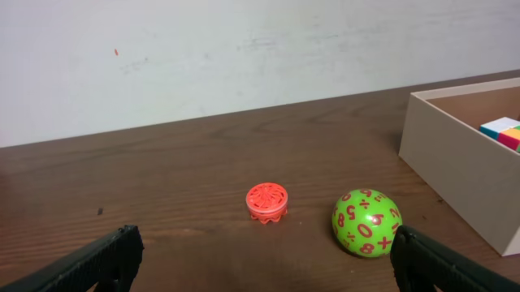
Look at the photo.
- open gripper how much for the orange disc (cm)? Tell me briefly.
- roughly 4.9 cm
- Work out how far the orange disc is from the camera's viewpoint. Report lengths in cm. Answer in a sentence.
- It's 32.1 cm away.
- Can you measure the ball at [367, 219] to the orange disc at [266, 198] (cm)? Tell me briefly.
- roughly 12.4 cm
